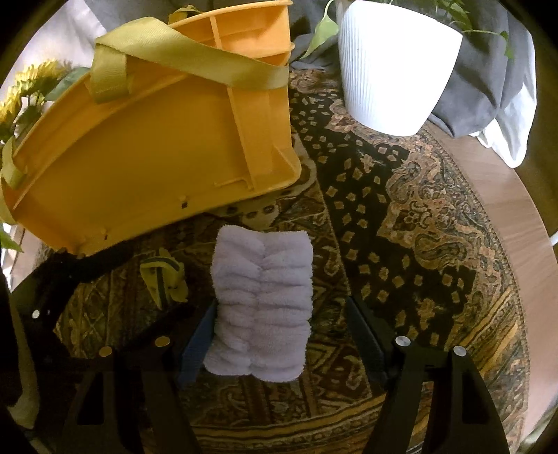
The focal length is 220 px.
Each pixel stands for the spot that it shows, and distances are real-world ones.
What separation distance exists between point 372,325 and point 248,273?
0.065m

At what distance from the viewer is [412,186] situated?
0.566ft

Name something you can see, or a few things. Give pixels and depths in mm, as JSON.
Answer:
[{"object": "orange plastic basket", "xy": [146, 154], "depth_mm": 112}, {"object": "folded lavender towel", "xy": [262, 304], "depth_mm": 102}, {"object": "patterned rug", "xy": [401, 224], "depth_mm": 156}]

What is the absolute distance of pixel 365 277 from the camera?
0.140 m

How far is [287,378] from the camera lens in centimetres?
9.2

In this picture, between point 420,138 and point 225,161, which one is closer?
point 225,161

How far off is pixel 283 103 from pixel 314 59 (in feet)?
0.822

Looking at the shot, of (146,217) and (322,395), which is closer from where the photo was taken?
(322,395)

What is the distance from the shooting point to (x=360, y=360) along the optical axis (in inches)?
4.53

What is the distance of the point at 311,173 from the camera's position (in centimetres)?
18.5

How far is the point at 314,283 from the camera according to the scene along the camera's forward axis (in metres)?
0.141

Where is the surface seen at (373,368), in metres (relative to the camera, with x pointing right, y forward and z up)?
(0.037, 0.069, -0.051)

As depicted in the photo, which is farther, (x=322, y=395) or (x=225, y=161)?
(x=225, y=161)

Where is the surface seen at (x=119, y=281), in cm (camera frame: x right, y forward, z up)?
(-14.9, 15.2, -3.8)

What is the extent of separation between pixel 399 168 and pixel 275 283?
17.0 centimetres

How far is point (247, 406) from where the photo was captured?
0.349ft

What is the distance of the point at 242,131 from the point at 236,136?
0.010 m

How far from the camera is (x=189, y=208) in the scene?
0.161m
